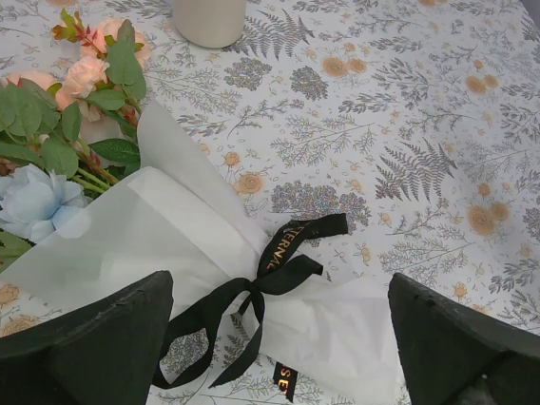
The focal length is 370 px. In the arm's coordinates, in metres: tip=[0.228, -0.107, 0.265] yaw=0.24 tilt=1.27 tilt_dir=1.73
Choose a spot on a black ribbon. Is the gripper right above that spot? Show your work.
Black ribbon: pixel (279, 275)
Going straight down, the gripper lands at: (219, 344)
Gap right in the image ≈ 0.047 m
Gap up in the image ≈ 0.059 m
Image right, in the arm's axes = (cos(yaw), sin(yaw)) = (cos(0.24), sin(0.24)) = (0.971, 0.238)
Image up, in the arm's axes = (-sin(yaw), cos(yaw)) = (-0.238, 0.971)
Move = gap right × image right + gap up × image up = 0.047 × (0.971, 0.238) + 0.059 × (-0.238, 0.971) = (0.032, 0.068) m
New position = tip + move = (0.228, -0.107) + (0.032, 0.068) = (0.260, -0.039) m
Distance to move = √(0.032² + 0.068²) = 0.075 m
Lined up (within 0.02 m)? 0.075 ≥ 0.02, so no
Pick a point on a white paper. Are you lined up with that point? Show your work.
White paper: pixel (172, 218)
Going straight down, the gripper lands at: (219, 344)
Gap right in the image ≈ -0.057 m
Gap up in the image ≈ 0.099 m
Image right, in the arm's axes = (cos(yaw), sin(yaw)) = (cos(0.24), sin(0.24)) = (0.971, 0.238)
Image up, in the arm's axes = (-sin(yaw), cos(yaw)) = (-0.238, 0.971)
Move = gap right × image right + gap up × image up = -0.057 × (0.971, 0.238) + 0.099 × (-0.238, 0.971) = (-0.079, 0.083) m
New position = tip + move = (0.228, -0.107) + (-0.079, 0.083) = (0.149, -0.024) m
Distance to move = √((-0.079)² + 0.083²) = 0.115 m
Lined up (within 0.02 m)? 0.115 ≥ 0.02, so no
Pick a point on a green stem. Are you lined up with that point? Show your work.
Green stem: pixel (89, 185)
Going straight down, the gripper lands at: (219, 344)
Gap right in the image ≈ -0.139 m
Gap up in the image ≈ 0.136 m
Image right, in the arm's axes = (cos(yaw), sin(yaw)) = (cos(0.24), sin(0.24)) = (0.971, 0.238)
Image up, in the arm's axes = (-sin(yaw), cos(yaw)) = (-0.238, 0.971)
Move = gap right × image right + gap up × image up = -0.139 × (0.971, 0.238) + 0.136 × (-0.238, 0.971) = (-0.167, 0.099) m
New position = tip + move = (0.228, -0.107) + (-0.167, 0.099) = (0.061, -0.008) m
Distance to move = √((-0.167)² + 0.099²) = 0.194 m
Lined up (within 0.02 m)? 0.194 ≥ 0.02, so no
